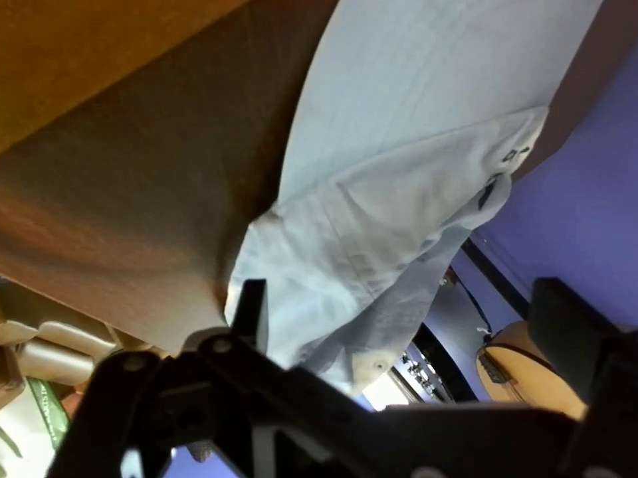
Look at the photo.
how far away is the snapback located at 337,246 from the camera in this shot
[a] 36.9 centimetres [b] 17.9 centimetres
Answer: b
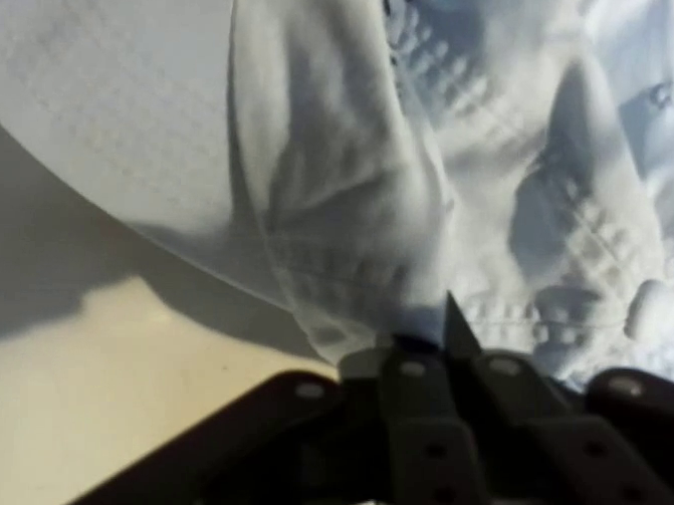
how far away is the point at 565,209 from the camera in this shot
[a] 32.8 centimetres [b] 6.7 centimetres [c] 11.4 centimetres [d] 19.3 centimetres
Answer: d
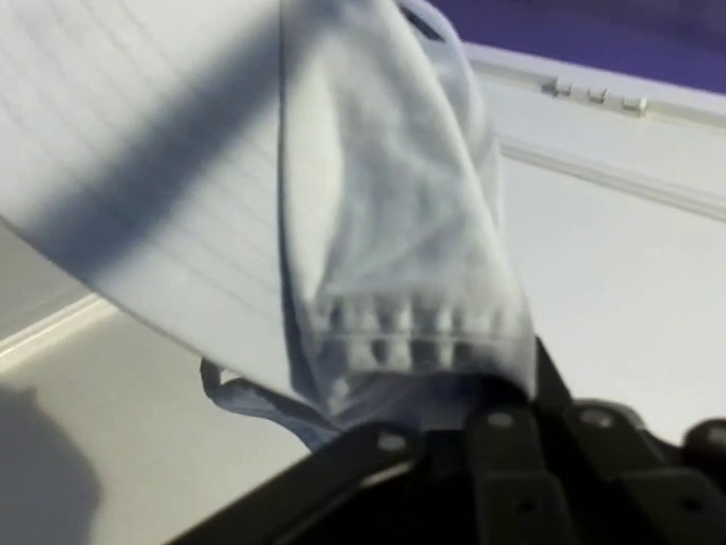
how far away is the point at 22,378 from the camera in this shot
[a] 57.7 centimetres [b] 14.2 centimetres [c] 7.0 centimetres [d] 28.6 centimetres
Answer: a
